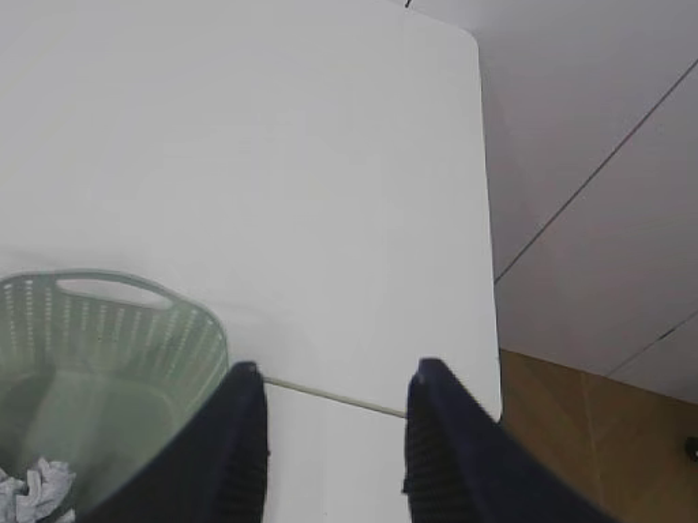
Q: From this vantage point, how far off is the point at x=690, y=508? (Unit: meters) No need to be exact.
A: About 1.50 meters.
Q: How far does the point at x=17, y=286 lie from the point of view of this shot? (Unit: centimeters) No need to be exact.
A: About 40 centimeters.
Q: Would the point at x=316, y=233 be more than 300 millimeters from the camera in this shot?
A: Yes.
